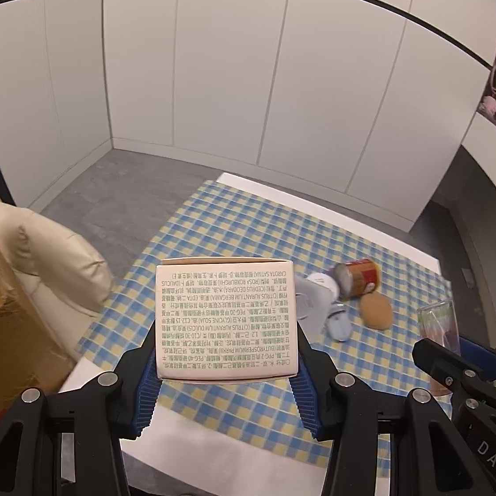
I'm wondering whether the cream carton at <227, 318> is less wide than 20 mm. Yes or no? no
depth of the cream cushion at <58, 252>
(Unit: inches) I'd say 12.9 in.
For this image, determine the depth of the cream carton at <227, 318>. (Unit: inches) The depth is 3.5 in.
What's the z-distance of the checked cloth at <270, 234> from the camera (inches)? 18.3 in from the camera.
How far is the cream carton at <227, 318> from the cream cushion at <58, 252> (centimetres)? Estimated: 33.4 cm.
